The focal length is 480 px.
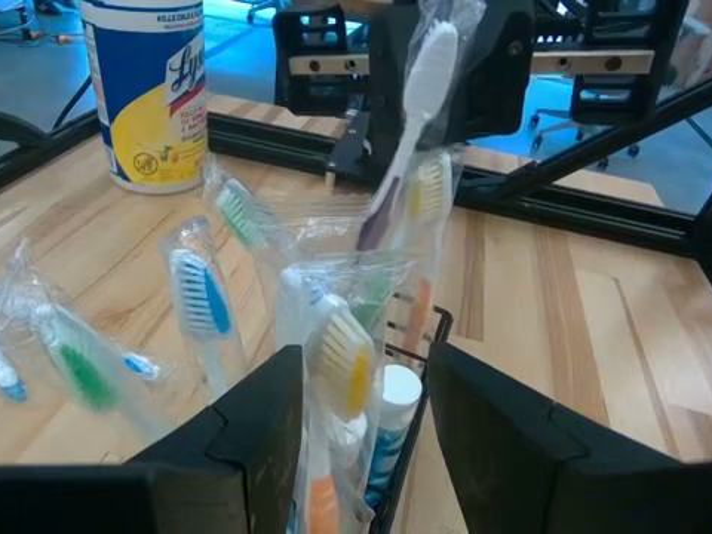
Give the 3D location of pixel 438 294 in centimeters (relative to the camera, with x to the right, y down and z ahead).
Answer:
(7.3, 2.5, 43.7)

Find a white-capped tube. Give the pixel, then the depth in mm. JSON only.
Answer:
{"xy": [396, 393], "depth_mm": 213}

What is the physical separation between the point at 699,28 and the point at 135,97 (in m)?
3.570

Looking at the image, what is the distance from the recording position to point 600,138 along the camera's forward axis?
0.499m

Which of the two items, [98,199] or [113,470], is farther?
[98,199]

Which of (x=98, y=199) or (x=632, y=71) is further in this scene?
(x=98, y=199)

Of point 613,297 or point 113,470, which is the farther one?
point 613,297

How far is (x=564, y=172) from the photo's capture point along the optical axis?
20.87 inches

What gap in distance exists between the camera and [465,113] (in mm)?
214

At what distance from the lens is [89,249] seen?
1.353 feet

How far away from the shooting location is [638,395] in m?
0.375

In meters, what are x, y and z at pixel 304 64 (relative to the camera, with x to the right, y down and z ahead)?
(-0.028, -0.108, 0.255)

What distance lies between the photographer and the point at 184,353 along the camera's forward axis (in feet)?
1.112

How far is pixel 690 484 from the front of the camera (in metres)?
0.041

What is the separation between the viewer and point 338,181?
57.1 cm

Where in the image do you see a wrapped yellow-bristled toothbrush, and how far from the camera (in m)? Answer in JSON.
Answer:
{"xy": [346, 364], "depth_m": 0.104}

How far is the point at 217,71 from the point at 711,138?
349.1cm

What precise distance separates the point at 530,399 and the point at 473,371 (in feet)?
0.042

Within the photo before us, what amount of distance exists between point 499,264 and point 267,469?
449 mm
